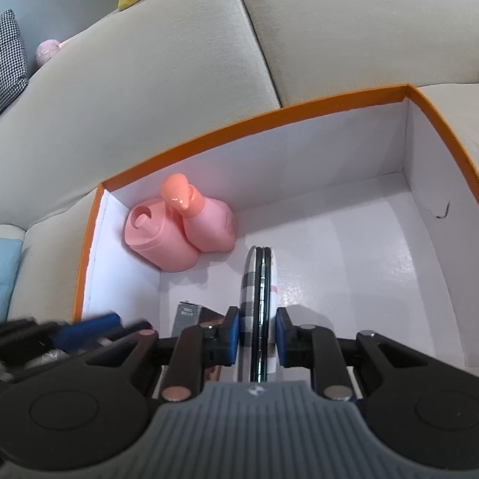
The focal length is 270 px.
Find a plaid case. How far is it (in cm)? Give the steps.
Position in the image: (251, 280)
Edge pixels: (239, 313), (275, 314)
Apparent size = sqrt((275 - 239)^2 + (314 - 313)^2) = 36 px
Real size ≈ 1.6 cm
Distance = focal length * real size / apparent size = 270 * 1.6 / 36 = 12.0 cm
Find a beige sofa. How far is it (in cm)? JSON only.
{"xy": [152, 110], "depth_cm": 38.5}
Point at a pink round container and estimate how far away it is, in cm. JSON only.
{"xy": [159, 239], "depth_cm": 24.2}
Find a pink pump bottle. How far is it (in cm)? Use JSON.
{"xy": [207, 224], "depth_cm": 24.9}
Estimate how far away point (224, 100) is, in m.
0.381
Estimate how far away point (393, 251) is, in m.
0.231
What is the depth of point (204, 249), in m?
0.280
